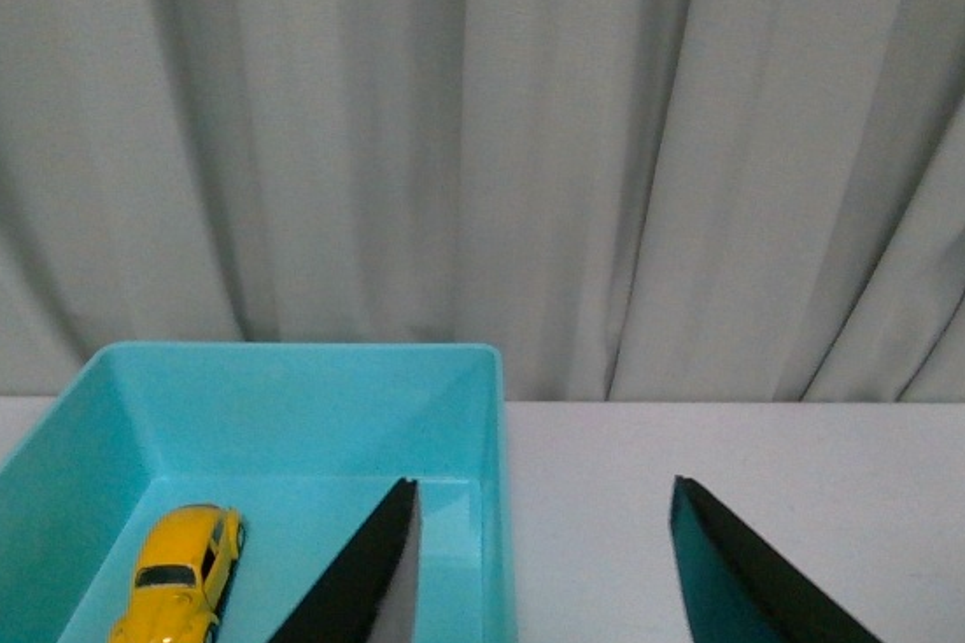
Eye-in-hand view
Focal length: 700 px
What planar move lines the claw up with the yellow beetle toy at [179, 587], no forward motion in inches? left: 6.1 inches, down: 8.5 inches
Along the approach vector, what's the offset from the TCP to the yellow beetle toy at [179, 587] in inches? roughly 6.4 inches
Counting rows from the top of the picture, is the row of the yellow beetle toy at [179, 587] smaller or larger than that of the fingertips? larger
